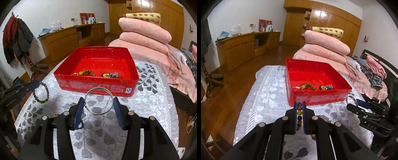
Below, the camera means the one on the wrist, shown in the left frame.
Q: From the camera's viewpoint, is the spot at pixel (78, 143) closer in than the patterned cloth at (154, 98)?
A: Yes.
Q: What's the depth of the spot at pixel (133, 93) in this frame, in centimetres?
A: Approx. 21.3 cm.
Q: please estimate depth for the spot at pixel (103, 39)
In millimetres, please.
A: Approx. 2403 mm.
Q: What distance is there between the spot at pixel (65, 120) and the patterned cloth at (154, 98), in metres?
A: Approx. 0.245 m.
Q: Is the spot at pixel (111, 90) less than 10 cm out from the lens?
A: No.
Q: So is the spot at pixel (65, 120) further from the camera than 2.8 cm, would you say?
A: Yes.
